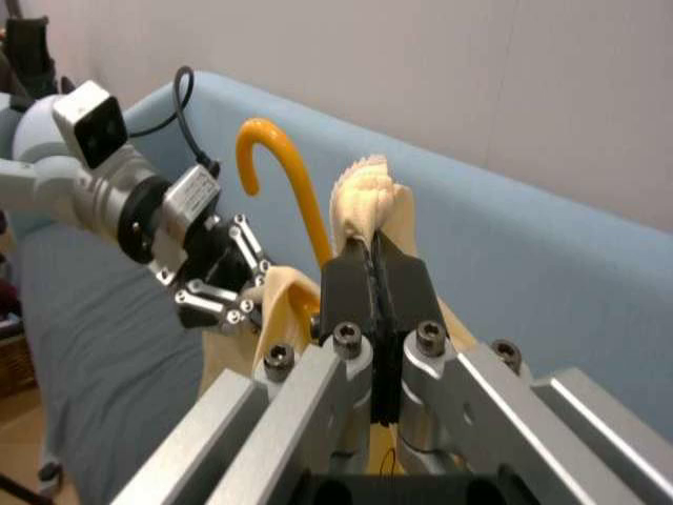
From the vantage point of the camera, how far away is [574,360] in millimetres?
551

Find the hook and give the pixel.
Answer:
(296, 169)

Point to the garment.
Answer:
[367,194]

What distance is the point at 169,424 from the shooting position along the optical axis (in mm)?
655

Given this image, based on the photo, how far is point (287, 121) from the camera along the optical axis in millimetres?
914

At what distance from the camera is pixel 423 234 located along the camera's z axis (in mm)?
699

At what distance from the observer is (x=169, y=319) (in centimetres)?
85.3
